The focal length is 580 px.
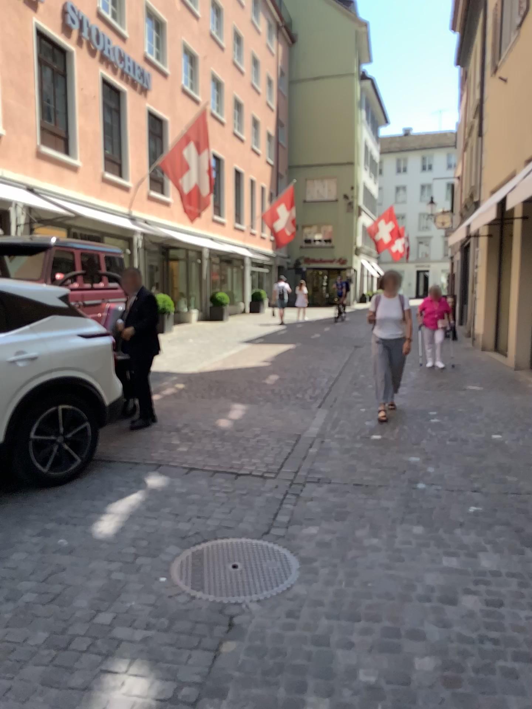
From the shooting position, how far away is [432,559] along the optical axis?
3.27 m

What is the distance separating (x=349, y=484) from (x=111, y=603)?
7.23 ft

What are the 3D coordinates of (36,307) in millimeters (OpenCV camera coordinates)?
(-1833, -357, 4613)

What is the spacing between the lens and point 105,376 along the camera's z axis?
4.90 m

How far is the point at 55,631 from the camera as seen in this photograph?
2584 millimetres

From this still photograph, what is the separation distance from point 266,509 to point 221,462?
3.30ft

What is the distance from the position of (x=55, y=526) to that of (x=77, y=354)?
1.39 m

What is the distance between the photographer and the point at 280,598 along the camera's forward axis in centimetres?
291

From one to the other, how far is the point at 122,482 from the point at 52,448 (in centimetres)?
58

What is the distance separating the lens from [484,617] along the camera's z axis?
2.68 meters

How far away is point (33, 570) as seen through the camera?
3.12 meters

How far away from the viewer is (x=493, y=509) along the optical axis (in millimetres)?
3957

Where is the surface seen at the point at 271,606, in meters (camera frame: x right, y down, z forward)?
(0.02, 1.24, 2.83)

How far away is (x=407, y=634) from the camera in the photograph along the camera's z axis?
2.57 m

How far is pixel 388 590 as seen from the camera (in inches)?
116

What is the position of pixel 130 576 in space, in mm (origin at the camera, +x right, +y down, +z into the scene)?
(-724, 1184, 3076)

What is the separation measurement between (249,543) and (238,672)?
1160 mm
